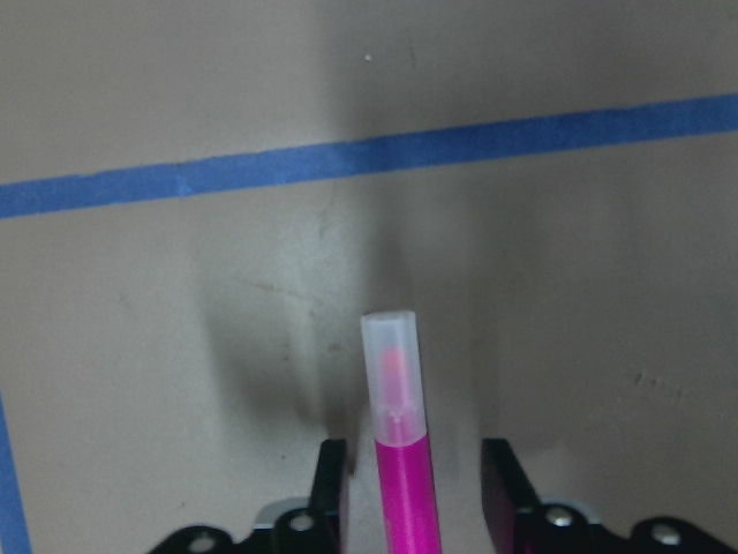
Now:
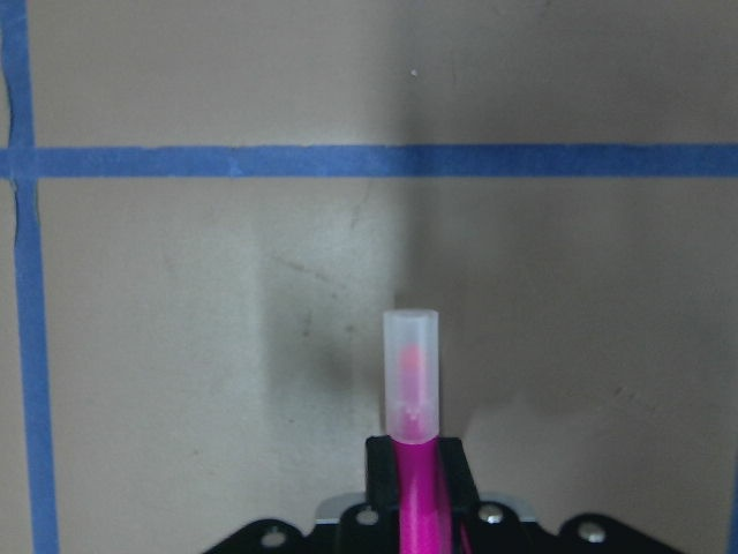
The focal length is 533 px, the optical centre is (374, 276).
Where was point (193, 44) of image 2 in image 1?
[113, 54]
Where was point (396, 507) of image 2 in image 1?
on the gripper
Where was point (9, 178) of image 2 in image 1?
out of view
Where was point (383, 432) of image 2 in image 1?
hidden
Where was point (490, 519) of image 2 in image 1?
on the gripper
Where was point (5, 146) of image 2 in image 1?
out of view
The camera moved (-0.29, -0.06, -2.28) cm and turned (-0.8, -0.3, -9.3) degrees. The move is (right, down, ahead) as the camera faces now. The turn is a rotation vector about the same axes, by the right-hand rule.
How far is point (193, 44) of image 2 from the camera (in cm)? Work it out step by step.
Match in image 1: (113, 54)
Lens distortion: small
Corrected for the turn = (113, 54) rotated by (0.8, 0.3, 9.3) degrees = (155, 6)
Parallax in x = 155 - 193 = -38 px
Pixels from centre = 155 - 374 = -219 px
Depth = (focal length × move right - pixels from centre × move ahead) / parallax = (533 × (-0.29) - (-219) × (-2.28)) / (-38) = (-154.57 - 499.32) / (-38) = -653.89 / (-38) = 17.2 cm
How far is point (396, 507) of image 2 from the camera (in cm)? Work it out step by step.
Match in image 1: it moves with the camera, so can't triangulate
Estimated depth ≈ 12.0 cm
